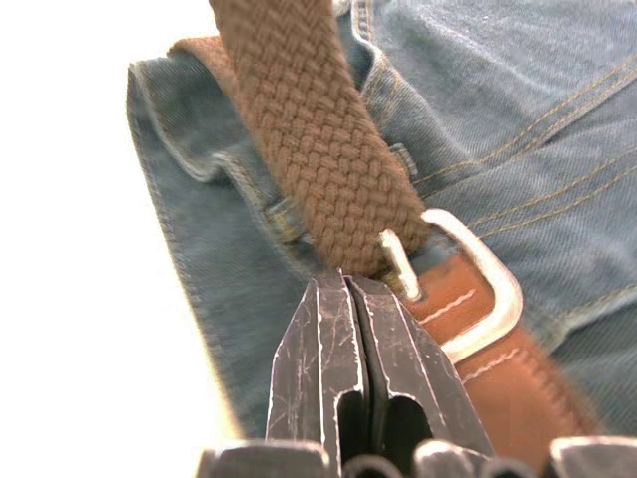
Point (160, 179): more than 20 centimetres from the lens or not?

no

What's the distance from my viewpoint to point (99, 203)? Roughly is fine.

15 centimetres.

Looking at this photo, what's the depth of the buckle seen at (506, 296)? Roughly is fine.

Roughly 10 centimetres from the viewpoint.

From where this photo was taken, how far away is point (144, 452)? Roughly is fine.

Roughly 10 centimetres from the viewpoint.

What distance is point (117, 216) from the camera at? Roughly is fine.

It's about 15 centimetres away.

